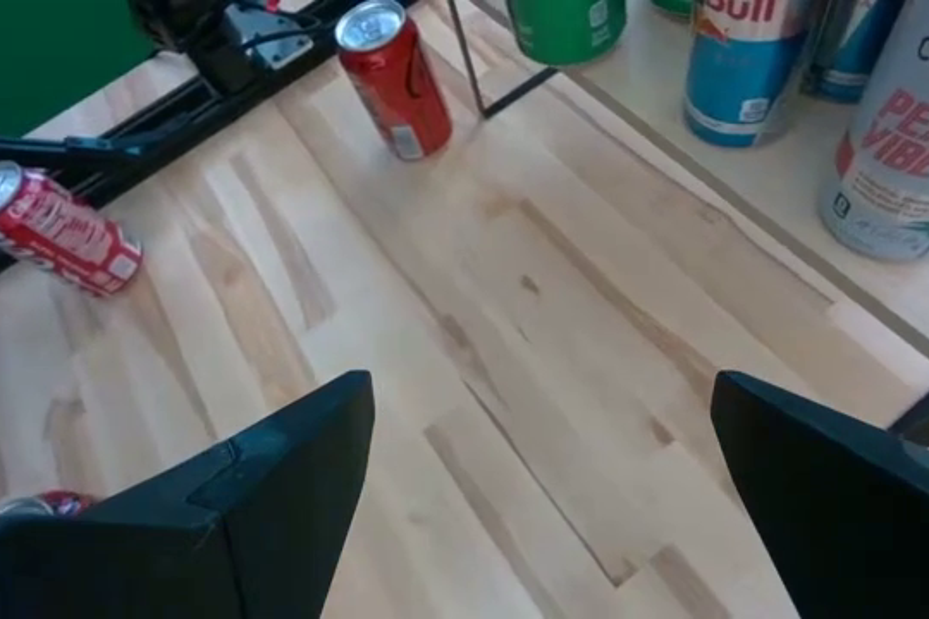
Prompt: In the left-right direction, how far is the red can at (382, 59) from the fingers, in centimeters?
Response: left: 10.3

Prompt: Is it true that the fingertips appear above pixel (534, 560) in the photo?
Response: yes

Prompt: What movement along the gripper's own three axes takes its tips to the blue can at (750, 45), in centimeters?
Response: right: 8.6, up: 7.6, forward: 14.7

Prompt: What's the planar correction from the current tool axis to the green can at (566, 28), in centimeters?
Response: right: 2.0, up: 9.0

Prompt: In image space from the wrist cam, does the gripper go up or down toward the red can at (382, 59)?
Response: up

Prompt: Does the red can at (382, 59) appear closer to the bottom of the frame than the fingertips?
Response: no

